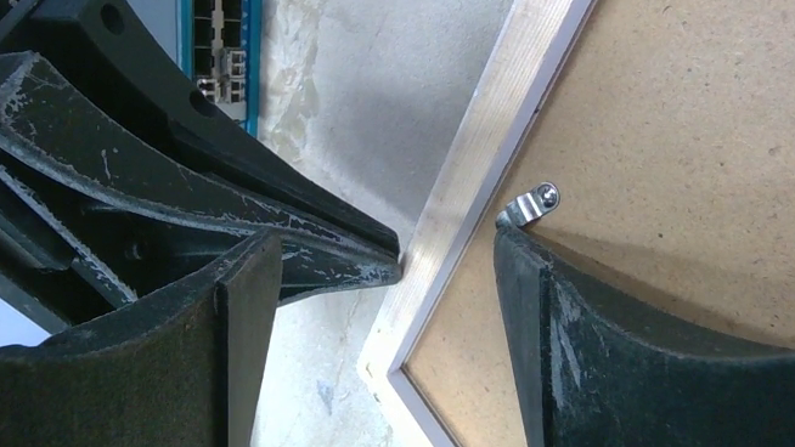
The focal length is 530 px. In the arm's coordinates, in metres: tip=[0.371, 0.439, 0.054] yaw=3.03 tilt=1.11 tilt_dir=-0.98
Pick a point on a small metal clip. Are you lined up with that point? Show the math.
Small metal clip: pixel (533, 204)
Going straight down, the gripper lands at: (438, 228)
Error right in the picture ≈ 0.029 m
Error up in the picture ≈ 0.010 m
Picture right, in the arm's axes = (cos(yaw), sin(yaw)) = (cos(3.03), sin(3.03)) = (-0.994, 0.111)
Picture up, in the arm's axes = (-sin(yaw), cos(yaw)) = (-0.111, -0.994)
Move = error right × picture right + error up × picture up = 0.029 × (-0.994, 0.111) + 0.010 × (-0.111, -0.994) = (-0.030, -0.007) m
Target = tip + move = (0.371, 0.439) + (-0.030, -0.007) = (0.341, 0.432) m
Distance to move = √((-0.030)² + (-0.007)²) = 0.031 m
Lined up (within 0.02 m)? 0.031 ≥ 0.02, so no
